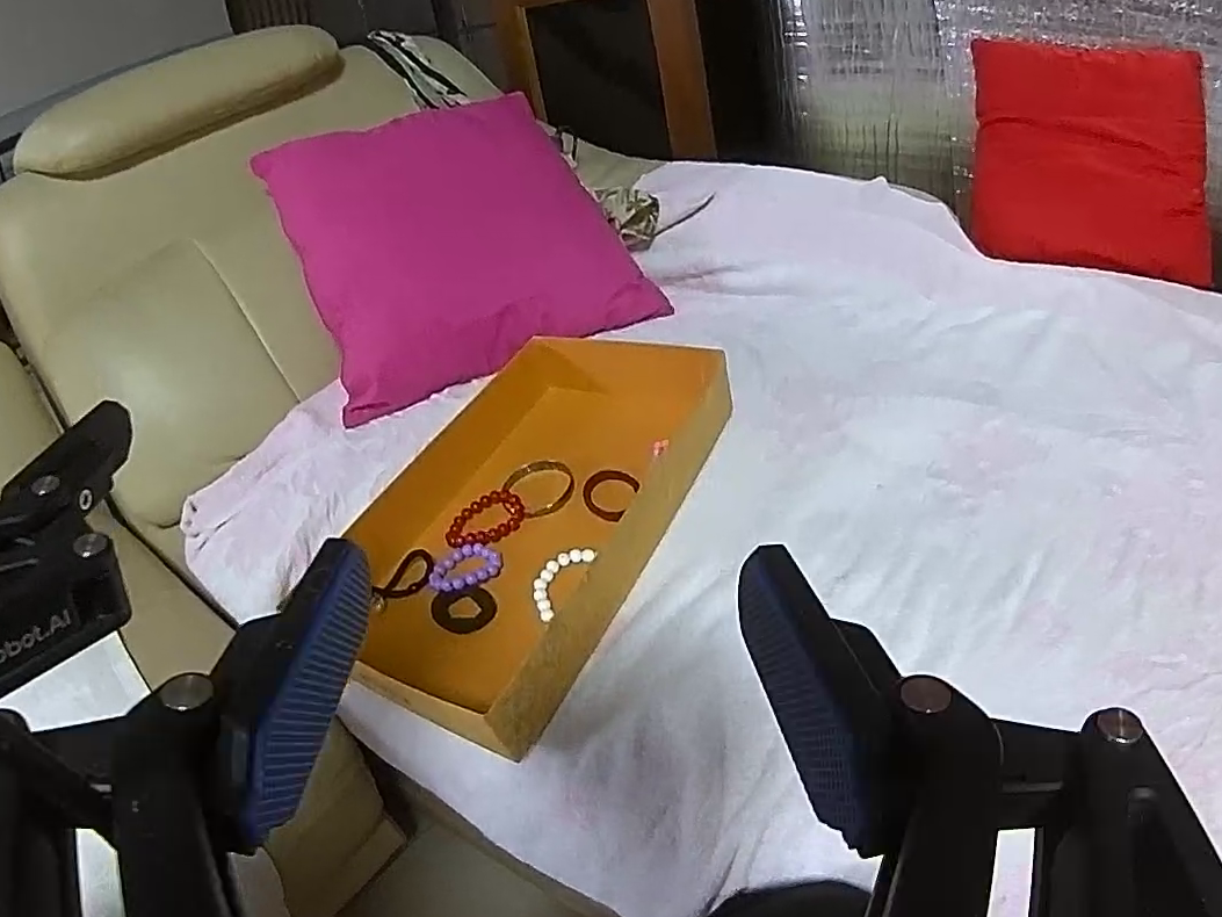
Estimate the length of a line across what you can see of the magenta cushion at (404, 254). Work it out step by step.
Physical size ≈ 35.8 cm
Endpoints: (308, 289), (584, 190)
Size in the image = √((584 - 308)² + (289 - 190)²) = 293 px
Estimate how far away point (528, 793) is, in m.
0.398
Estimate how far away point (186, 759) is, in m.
0.075
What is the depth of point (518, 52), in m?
1.300
